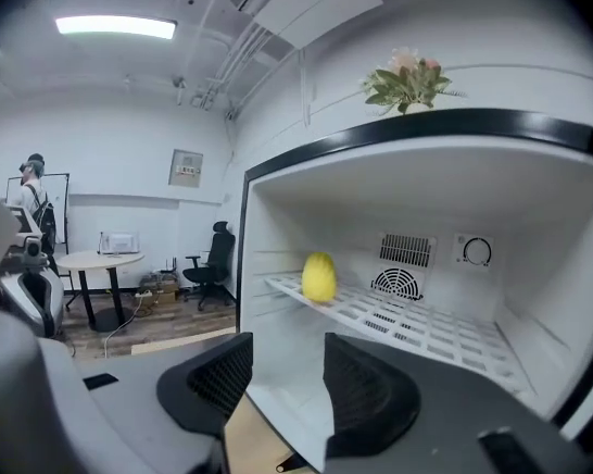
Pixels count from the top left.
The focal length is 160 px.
Question: Any idea how far the surface at 222,346 is from the corn at 317,277?
Answer: Close to 14.4 cm.

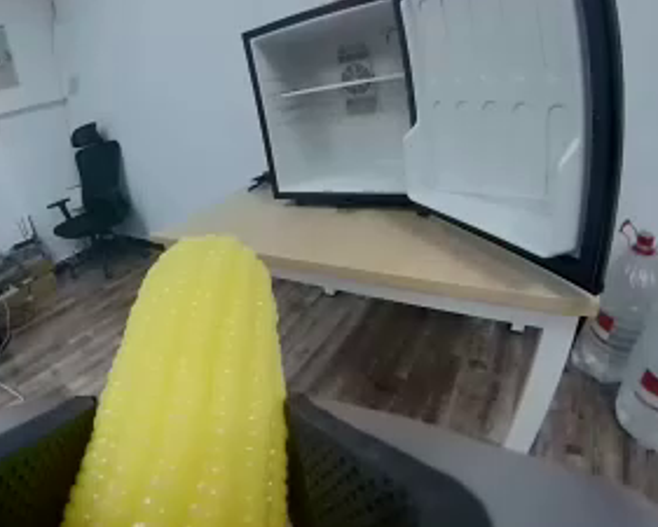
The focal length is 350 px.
Question: Any idea how far the surface at 59,94 is from the corn at 174,469?
Answer: Close to 336.3 cm.

